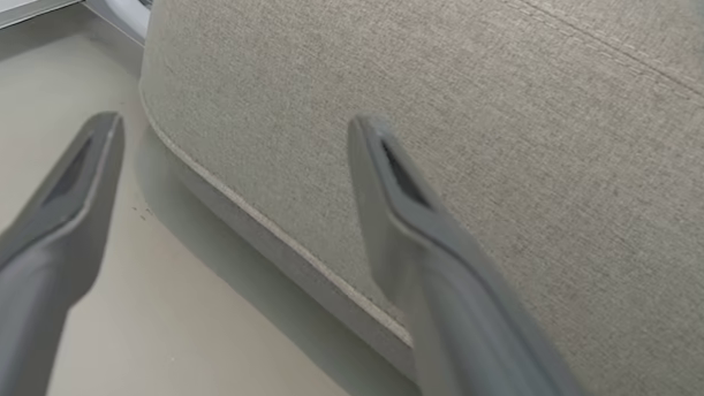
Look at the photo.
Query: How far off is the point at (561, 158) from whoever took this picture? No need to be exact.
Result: 0.28 metres
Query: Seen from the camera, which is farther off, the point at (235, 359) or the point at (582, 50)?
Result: the point at (235, 359)
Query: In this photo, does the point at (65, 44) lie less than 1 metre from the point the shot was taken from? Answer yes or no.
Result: yes
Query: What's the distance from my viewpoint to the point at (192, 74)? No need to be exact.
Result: 0.37 metres
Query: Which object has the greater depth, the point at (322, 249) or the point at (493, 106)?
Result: the point at (322, 249)
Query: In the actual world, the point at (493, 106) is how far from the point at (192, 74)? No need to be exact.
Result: 0.19 metres
